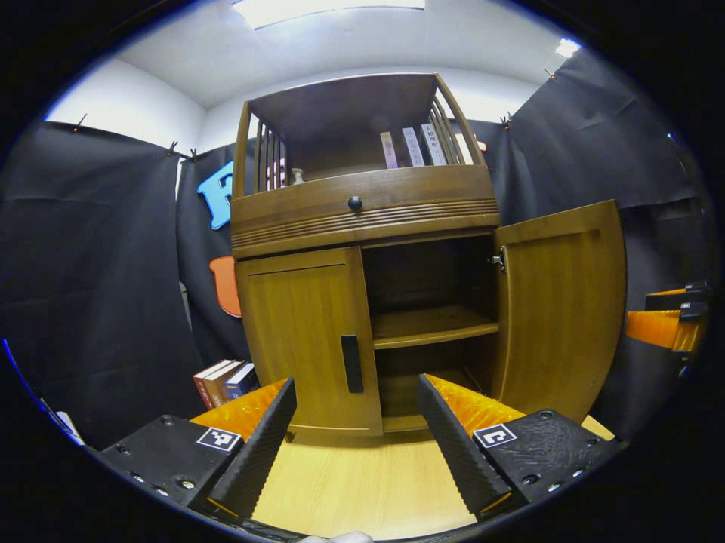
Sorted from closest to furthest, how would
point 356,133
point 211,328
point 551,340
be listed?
point 551,340
point 356,133
point 211,328

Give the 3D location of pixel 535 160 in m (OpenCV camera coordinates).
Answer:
(0.802, -0.586, 0.789)

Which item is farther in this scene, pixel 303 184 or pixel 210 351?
pixel 210 351

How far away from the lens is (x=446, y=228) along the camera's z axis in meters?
0.410

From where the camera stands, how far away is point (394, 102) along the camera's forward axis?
564 mm

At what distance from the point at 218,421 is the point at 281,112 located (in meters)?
0.809

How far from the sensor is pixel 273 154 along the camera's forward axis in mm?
653

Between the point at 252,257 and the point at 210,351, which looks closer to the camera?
the point at 252,257

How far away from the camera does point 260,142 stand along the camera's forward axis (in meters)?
0.559

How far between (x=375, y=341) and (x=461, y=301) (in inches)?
15.46

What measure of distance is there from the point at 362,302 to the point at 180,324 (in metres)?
0.851

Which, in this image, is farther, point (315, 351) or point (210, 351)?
point (210, 351)

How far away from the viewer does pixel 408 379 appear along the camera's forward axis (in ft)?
2.369

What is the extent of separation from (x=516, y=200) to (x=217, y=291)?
1.382 meters

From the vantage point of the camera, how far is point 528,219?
890 millimetres

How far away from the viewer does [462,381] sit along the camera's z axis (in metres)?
0.627

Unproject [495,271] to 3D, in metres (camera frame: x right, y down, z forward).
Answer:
(0.261, 0.000, 0.423)

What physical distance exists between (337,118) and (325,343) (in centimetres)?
74.3

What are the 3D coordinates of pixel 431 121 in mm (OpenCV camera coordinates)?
(225, -549, 617)

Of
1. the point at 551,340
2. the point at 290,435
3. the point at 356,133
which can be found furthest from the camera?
the point at 356,133

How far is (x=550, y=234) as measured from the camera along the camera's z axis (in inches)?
9.88

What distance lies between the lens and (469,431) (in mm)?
74

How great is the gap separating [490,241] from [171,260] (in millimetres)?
1122
